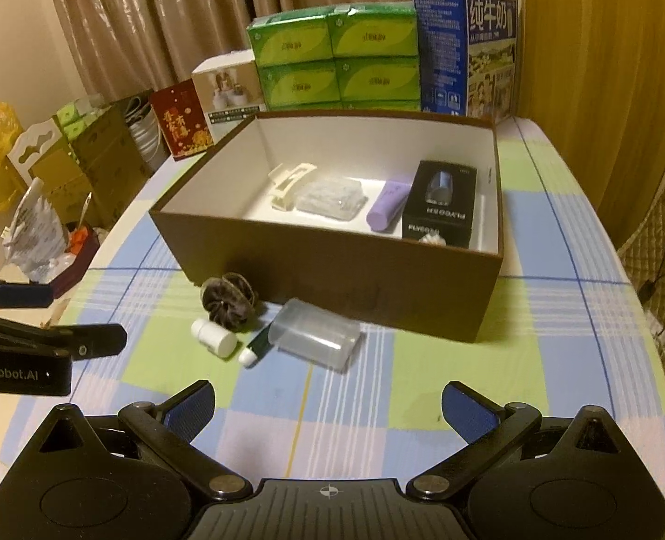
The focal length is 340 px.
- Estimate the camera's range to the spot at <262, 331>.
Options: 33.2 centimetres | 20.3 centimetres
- 33.2 centimetres
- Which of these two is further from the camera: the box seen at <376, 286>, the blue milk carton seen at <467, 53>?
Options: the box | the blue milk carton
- the blue milk carton
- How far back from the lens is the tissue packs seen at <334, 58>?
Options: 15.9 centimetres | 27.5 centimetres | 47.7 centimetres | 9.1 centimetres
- 47.7 centimetres
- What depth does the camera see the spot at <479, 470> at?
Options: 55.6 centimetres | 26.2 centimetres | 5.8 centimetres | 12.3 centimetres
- 5.8 centimetres
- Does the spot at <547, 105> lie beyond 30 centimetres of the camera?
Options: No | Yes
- Yes
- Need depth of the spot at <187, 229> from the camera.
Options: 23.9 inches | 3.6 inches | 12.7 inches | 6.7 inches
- 12.7 inches
